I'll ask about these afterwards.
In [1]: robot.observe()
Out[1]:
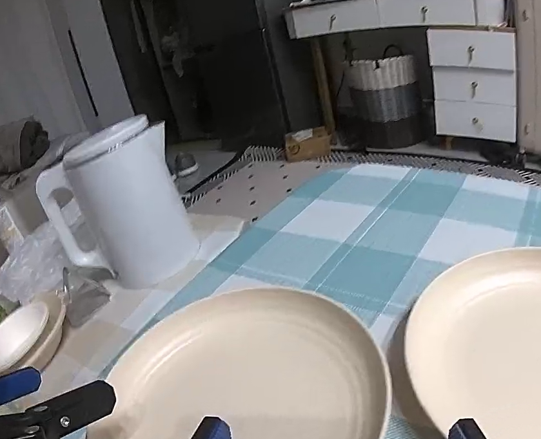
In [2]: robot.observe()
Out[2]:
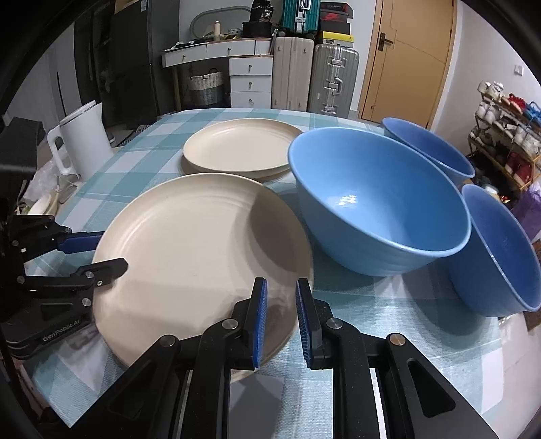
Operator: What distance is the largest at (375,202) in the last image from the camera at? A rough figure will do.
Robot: 25 centimetres.
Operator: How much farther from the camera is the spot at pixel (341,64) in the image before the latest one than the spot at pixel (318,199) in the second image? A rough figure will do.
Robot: 203 centimetres.
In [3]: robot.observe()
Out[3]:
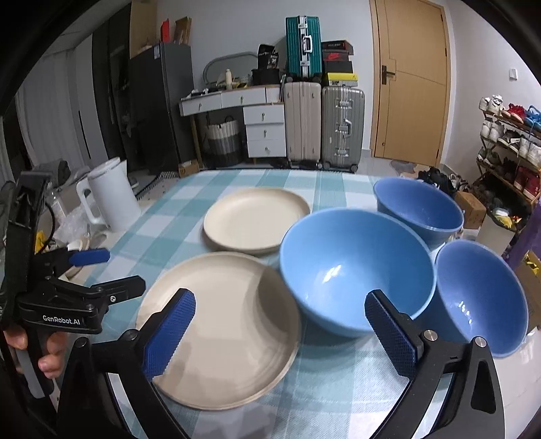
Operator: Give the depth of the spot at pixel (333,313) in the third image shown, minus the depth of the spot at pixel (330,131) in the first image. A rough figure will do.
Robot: -205 centimetres.
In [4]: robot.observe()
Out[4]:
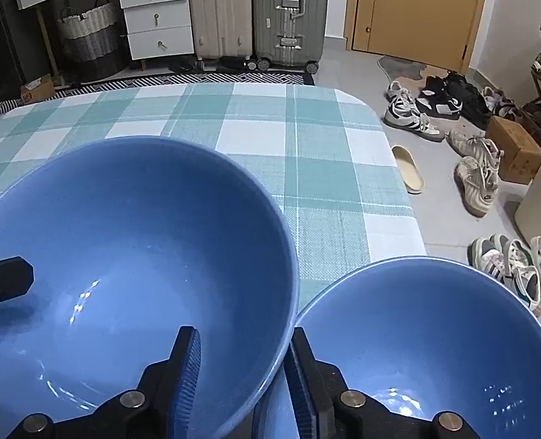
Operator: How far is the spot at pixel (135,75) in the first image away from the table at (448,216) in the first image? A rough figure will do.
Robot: 320 centimetres.
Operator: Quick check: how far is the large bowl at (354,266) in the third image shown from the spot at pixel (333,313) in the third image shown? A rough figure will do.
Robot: 9 centimetres.
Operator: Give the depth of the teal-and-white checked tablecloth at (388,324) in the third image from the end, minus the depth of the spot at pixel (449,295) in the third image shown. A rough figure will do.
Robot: -6 centimetres.
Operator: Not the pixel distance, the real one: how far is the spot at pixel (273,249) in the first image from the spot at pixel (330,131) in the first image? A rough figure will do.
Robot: 203 centimetres.
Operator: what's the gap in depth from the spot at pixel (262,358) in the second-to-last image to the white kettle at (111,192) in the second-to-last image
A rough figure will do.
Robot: 35 centimetres.
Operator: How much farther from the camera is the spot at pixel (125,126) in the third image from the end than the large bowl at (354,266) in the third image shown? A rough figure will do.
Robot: 158 centimetres.
